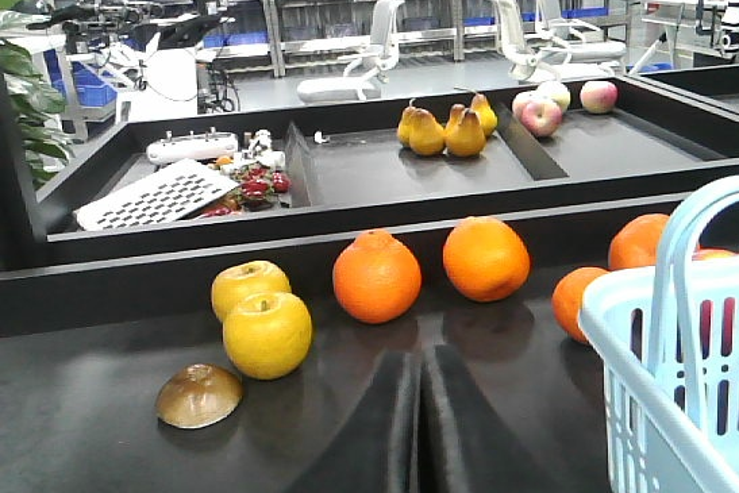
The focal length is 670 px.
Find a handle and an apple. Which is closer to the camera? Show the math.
Handle: pixel (689, 220), depth ≈ 31.2 cm
Apple: pixel (599, 93), depth ≈ 149.1 cm
Compare the depths: 31.2 < 149.1
Closer: handle
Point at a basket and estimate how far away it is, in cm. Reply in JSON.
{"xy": [734, 396], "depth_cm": 47.9}
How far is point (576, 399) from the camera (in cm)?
57.3
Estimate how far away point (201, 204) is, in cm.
100.3
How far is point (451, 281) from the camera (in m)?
0.735
